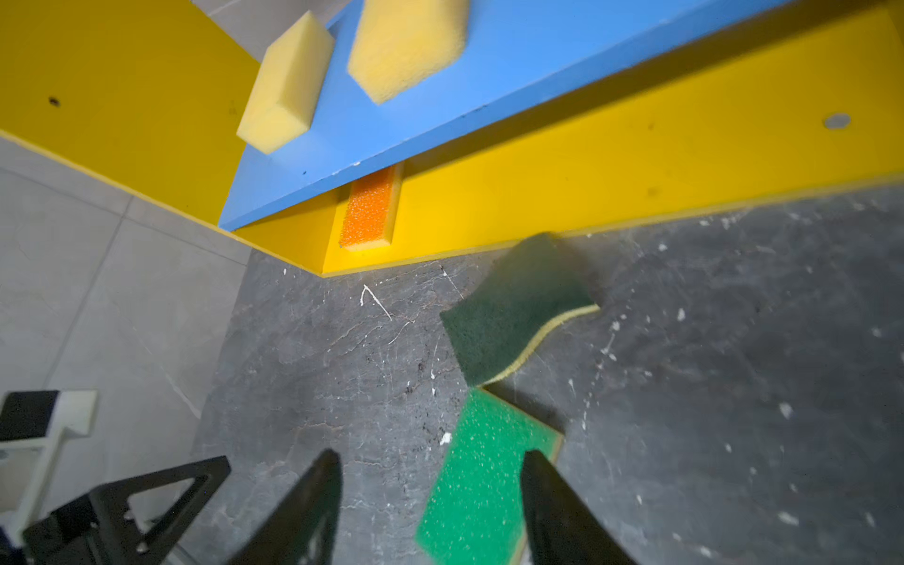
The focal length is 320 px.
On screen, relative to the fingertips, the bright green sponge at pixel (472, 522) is lower.
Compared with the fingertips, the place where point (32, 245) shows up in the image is higher.
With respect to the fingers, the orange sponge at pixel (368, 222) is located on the left.
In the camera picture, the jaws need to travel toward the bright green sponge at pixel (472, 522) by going down.
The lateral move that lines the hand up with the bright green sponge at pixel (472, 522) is 3.0cm right.
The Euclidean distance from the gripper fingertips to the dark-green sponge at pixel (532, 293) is 17.0cm.
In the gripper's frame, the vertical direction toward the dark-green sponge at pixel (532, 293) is down.
